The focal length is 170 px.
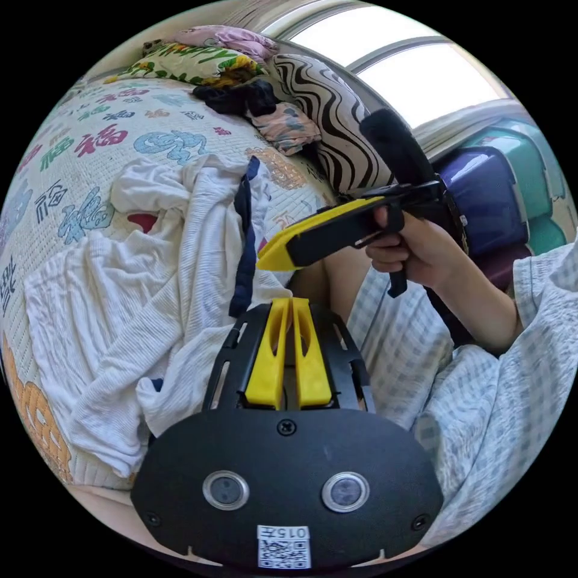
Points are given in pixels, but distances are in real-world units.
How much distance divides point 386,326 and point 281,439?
26.3 cm

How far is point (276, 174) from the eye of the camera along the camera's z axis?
1.357 ft

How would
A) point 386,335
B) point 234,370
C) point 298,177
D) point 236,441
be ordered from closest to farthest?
point 236,441 → point 234,370 → point 386,335 → point 298,177

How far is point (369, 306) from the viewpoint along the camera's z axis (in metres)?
0.277

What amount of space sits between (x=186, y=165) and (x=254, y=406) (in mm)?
373

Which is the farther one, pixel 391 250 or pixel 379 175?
pixel 379 175

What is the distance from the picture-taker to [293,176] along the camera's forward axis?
0.474 metres

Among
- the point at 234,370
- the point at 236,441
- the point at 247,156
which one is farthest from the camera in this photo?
the point at 247,156

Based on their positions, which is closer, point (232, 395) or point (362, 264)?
point (232, 395)

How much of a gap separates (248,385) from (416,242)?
0.158 metres

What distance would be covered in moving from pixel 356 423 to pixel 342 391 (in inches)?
0.65

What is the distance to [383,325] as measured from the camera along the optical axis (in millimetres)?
255

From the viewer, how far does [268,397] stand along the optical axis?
2.40 inches

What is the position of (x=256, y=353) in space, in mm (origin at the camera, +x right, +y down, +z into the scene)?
(-18, 29, 81)

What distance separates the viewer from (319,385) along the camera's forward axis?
0.214ft

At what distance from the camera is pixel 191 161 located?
24.1cm

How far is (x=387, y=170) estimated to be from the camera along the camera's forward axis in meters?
0.502

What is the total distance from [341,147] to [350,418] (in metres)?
0.786

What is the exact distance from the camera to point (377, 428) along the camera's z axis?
43 millimetres

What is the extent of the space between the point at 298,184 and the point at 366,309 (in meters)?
0.433

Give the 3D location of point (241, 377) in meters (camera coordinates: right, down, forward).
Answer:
(-0.022, 0.036, 0.067)

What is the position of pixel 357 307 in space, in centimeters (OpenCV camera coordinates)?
(11.6, 2.1, 28.6)

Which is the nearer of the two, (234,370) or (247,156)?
(234,370)
